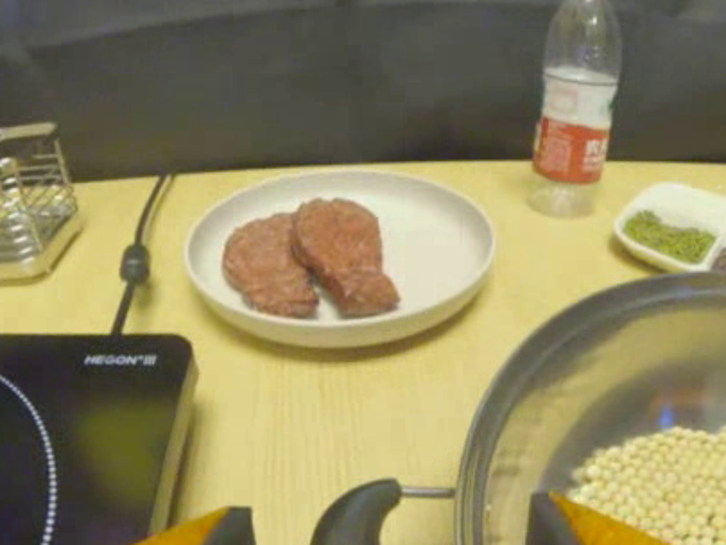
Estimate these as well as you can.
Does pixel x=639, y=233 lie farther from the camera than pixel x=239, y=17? No
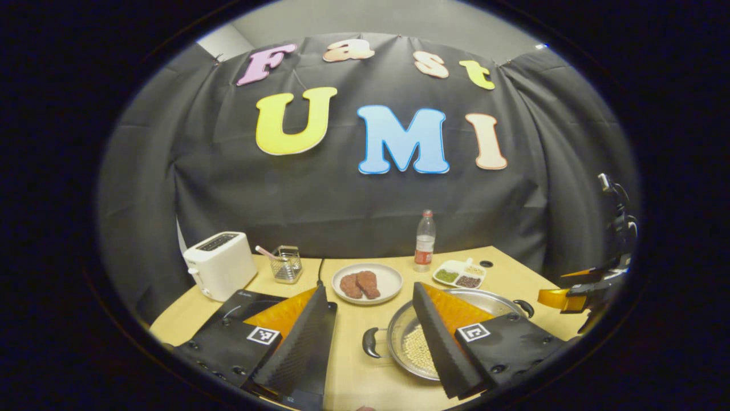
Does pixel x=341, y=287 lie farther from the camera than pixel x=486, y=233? No
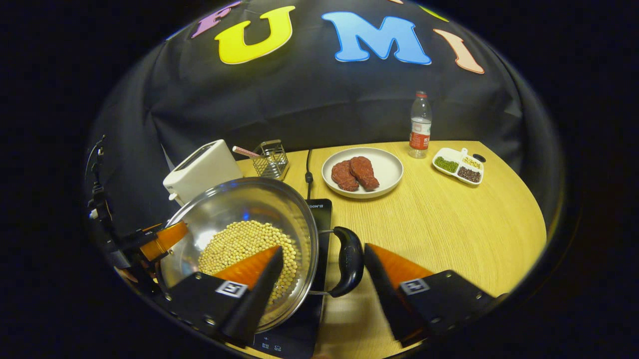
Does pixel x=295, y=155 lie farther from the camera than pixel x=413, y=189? Yes
